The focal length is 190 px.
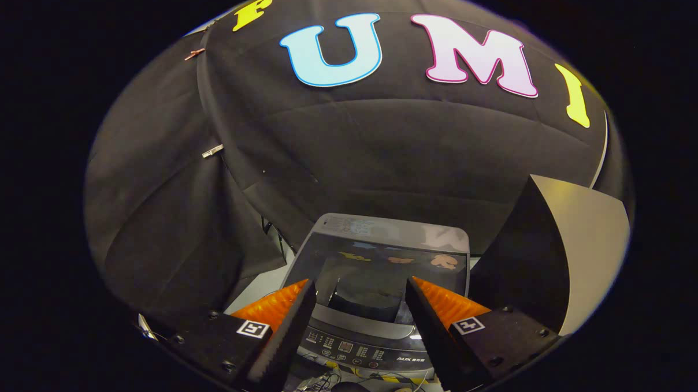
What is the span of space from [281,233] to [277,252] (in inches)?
8.58

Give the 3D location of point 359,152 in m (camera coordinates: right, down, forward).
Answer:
(0.034, -0.169, 0.616)

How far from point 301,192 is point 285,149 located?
9.34 inches

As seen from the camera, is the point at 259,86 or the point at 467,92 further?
the point at 259,86

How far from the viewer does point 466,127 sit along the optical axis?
0.44m

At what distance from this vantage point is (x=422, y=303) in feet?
0.33

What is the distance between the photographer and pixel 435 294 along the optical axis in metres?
0.10

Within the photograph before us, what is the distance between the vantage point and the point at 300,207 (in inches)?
36.09

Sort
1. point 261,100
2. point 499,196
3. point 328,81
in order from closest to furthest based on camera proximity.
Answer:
point 328,81 → point 499,196 → point 261,100

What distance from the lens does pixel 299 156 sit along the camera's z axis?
70.7 centimetres

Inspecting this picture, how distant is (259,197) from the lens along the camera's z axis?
3.006 ft

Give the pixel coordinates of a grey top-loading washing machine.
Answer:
(385,235)

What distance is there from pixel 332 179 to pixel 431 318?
68.1cm

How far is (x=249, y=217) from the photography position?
3.210 ft

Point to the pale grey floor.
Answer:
(257, 287)

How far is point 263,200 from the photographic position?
932 millimetres

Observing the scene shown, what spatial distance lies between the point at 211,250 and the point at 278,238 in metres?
0.56

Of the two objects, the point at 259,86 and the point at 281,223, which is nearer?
the point at 259,86

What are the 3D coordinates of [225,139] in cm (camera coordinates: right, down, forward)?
(-58.2, -31.3, 71.2)
